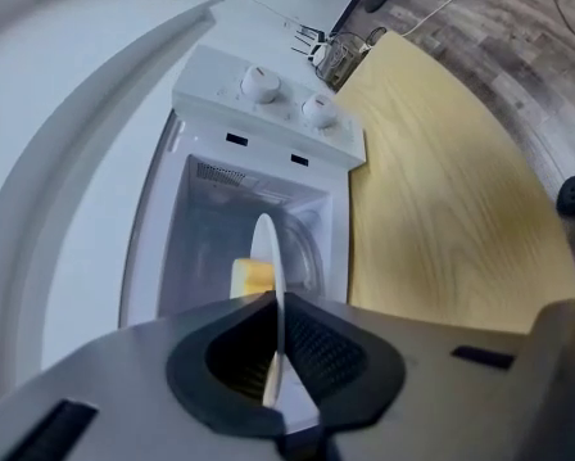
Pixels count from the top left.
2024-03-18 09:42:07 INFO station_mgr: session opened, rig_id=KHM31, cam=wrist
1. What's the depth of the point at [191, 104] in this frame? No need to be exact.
15 centimeters
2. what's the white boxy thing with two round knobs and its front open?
It's a microwave.
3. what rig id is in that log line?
The rig id is KHM31.
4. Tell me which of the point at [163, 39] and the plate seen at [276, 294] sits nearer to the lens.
The plate seen at [276, 294]
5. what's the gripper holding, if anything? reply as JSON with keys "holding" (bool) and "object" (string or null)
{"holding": true, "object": "white plate"}
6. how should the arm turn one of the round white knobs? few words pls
Grip lightly, twist slowly, don't pull.
